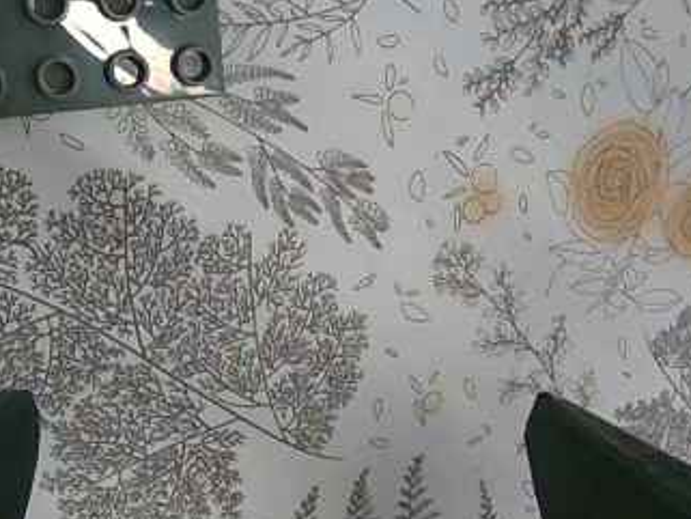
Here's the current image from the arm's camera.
### Tell me the distance between the point at (339, 345) and the point at (397, 472). Give it in millimeters. Roughly is fine.
52 mm

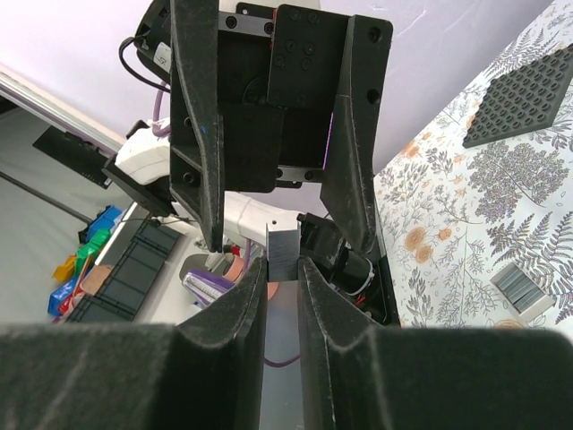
### Tell me the distance between the point at (41, 169) and the point at (469, 300). Give it in millimeters. Roughly is fine.
3428 mm

